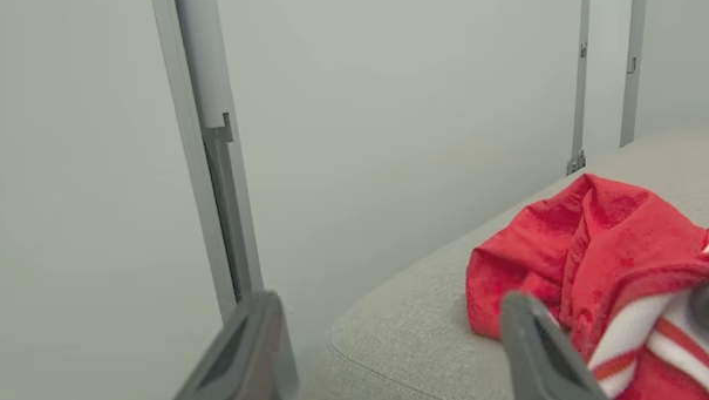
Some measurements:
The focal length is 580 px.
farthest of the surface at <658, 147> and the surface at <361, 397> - The surface at <658, 147>
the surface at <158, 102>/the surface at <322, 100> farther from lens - The surface at <322, 100>
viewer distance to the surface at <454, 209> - 110.7 centimeters
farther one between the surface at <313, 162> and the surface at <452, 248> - The surface at <313, 162>
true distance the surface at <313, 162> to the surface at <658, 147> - 54.8 centimeters
